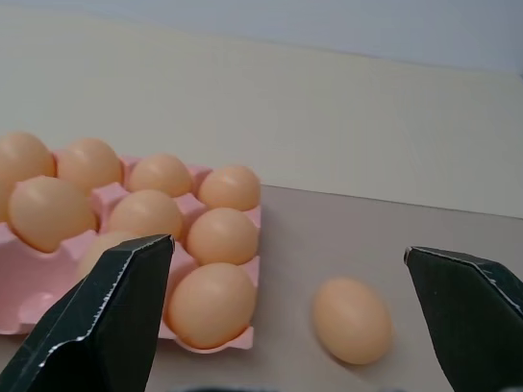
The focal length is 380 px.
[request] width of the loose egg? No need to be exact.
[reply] 4 cm
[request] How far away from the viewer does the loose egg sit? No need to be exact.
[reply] 19 cm
